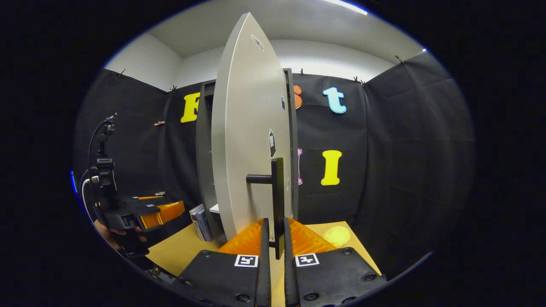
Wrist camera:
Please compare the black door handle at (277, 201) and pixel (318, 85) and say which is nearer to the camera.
It's the black door handle at (277, 201).
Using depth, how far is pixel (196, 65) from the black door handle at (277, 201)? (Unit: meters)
I get 1.684 metres.
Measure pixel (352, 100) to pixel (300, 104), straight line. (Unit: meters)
Roughly 0.544 metres in a straight line.
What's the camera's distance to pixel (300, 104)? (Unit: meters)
Close to 1.052 metres.
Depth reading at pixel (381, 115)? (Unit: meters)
Close to 0.839 metres.
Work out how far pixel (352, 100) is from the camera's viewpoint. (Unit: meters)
It's roughly 1.046 metres from the lens.
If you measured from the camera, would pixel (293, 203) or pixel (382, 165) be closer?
The closer one is pixel (293, 203).
